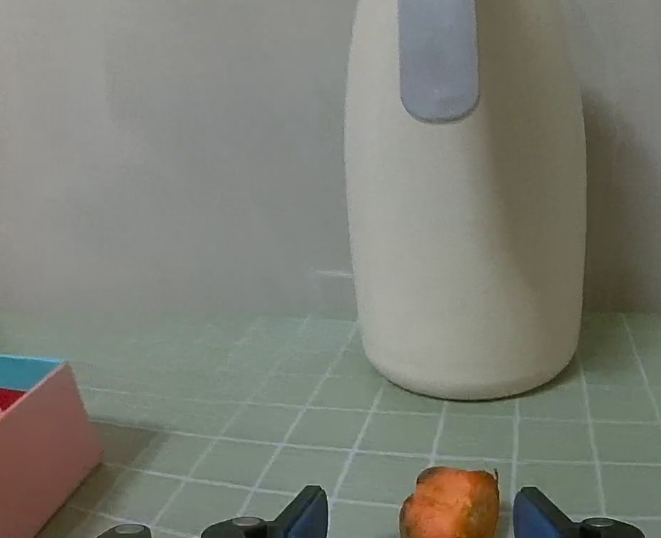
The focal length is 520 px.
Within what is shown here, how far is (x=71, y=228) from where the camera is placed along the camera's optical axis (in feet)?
1.752

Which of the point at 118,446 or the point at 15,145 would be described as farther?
the point at 15,145

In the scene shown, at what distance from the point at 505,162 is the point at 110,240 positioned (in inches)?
16.74

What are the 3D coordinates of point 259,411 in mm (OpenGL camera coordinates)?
(-39, -76, -280)

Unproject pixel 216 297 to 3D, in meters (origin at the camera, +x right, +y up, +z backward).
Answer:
(-0.106, -0.023, -0.488)

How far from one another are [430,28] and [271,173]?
0.275 metres

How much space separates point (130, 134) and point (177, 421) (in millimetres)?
306

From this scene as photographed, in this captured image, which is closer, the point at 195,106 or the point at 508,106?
the point at 508,106

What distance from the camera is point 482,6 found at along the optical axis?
0.647 ft

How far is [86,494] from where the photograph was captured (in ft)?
0.743

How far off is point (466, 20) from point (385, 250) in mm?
119

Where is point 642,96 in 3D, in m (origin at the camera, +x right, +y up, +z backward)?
(0.209, 0.132, -0.313)

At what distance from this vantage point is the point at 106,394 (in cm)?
32.9

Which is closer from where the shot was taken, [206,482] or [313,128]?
[206,482]

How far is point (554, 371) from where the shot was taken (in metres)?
0.258

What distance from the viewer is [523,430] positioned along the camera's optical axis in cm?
22.9

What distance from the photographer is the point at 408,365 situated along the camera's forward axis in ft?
0.873

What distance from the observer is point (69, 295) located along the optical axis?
0.564 meters

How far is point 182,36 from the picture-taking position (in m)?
0.426

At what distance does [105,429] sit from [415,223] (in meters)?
0.210

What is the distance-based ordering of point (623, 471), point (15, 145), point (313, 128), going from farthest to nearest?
point (15, 145) → point (313, 128) → point (623, 471)

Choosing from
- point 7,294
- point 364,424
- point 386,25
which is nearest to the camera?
point 386,25

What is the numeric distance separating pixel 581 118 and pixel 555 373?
0.448ft
